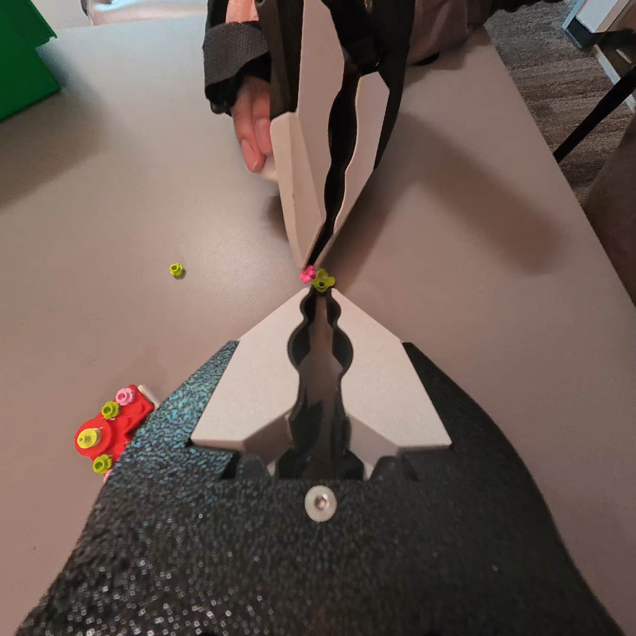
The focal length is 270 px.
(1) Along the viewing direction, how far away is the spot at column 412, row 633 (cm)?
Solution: Its depth is about 4 cm.
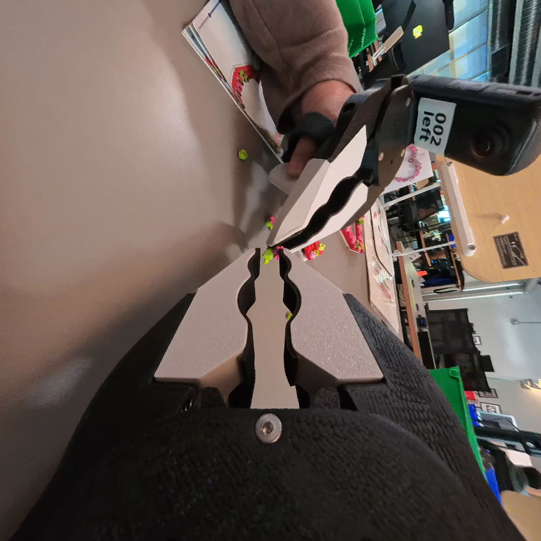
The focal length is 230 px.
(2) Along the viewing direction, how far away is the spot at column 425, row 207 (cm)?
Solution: Its depth is about 385 cm.
